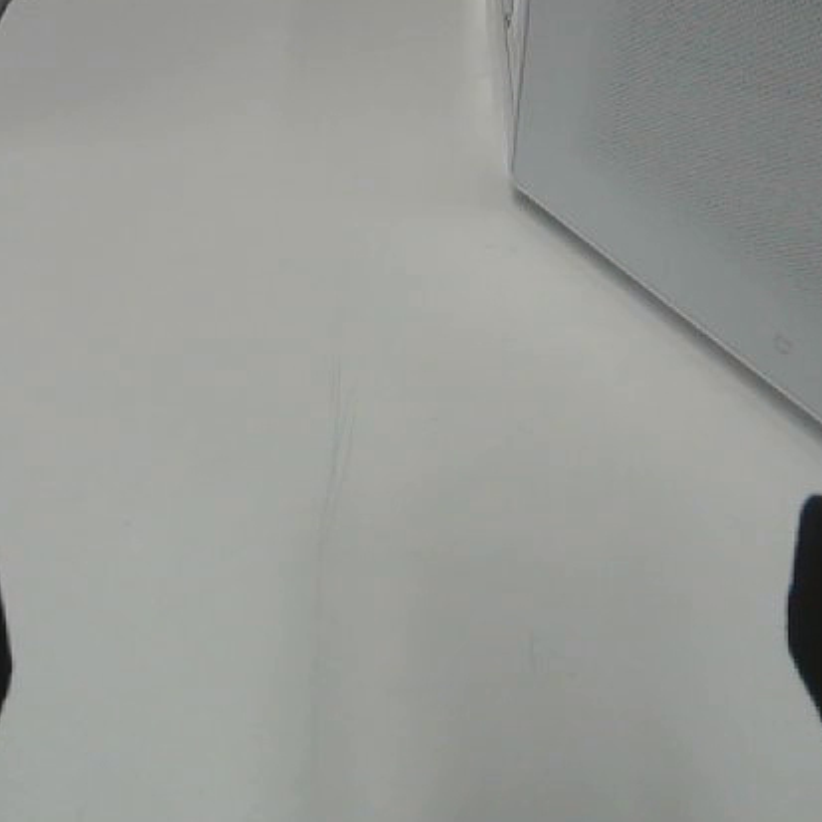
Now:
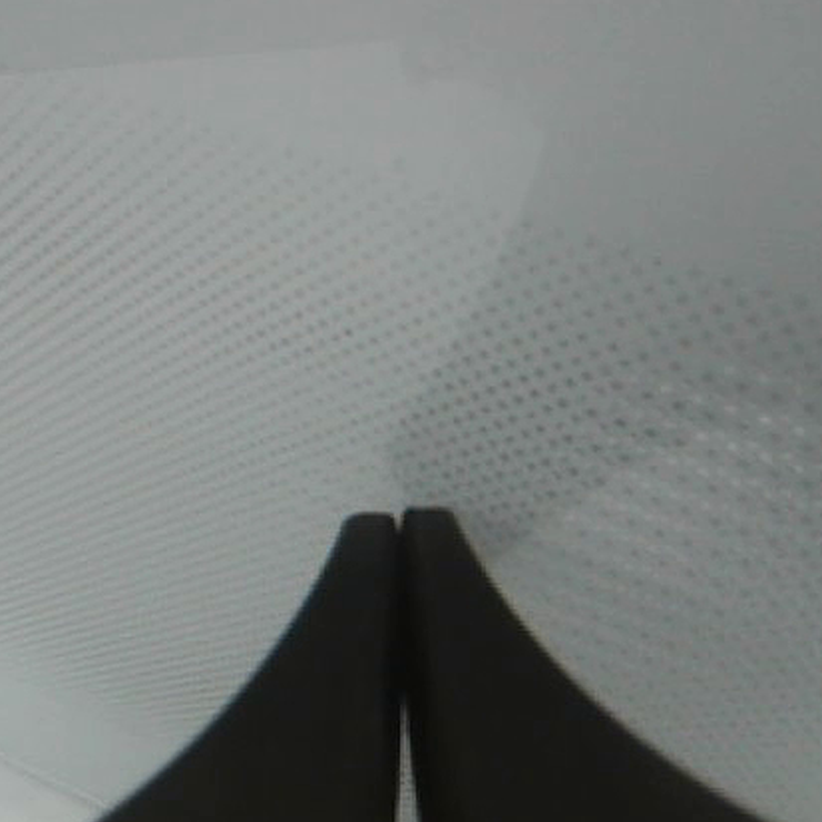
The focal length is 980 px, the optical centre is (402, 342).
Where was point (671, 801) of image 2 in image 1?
on the gripper
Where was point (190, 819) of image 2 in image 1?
on the gripper
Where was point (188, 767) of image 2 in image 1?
on the gripper
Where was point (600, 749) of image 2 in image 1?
on the gripper
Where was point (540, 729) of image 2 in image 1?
on the gripper
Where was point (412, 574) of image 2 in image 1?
on the gripper
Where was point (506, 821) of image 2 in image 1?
on the gripper
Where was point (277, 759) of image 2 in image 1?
on the gripper
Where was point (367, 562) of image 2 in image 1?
on the gripper
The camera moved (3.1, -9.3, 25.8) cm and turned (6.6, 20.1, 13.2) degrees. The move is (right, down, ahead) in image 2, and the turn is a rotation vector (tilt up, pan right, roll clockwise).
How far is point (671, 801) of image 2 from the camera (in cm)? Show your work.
Same point in image 1: it moves with the camera, so can't triangulate
Depth by eye ≈ 6.4 cm
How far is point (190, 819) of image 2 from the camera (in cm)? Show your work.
Same point in image 1: it moves with the camera, so can't triangulate
Depth by eye ≈ 6.3 cm
